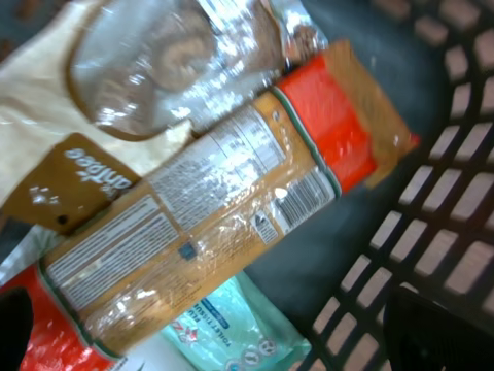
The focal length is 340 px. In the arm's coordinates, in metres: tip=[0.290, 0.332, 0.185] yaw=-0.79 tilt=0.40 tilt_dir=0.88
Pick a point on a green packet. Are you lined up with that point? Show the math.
Green packet: at (235, 335)
Spot straight below the gripper: (209, 228)
Offset right in the image ≈ 0.020 m
Offset up in the image ≈ -0.085 m
Image right, in the arm's axes = (cos(yaw), sin(yaw)) = (cos(-0.79), sin(-0.79)) = (0.704, -0.710)
Image up, in the arm's axes = (-sin(yaw), cos(yaw)) = (0.710, 0.704)
Move = offset right · image right + offset up · image up = 0.020 · (0.704, -0.710) + (-0.085) · (0.710, 0.704) = (-0.046, -0.074) m
Target = tip + move = (0.290, 0.332) + (-0.046, -0.074) = (0.244, 0.258) m
Distance to move = √((-0.046)² + (-0.074)²) = 0.087 m
Lined up (within 0.02 m)? 0.087 ≥ 0.02, so no
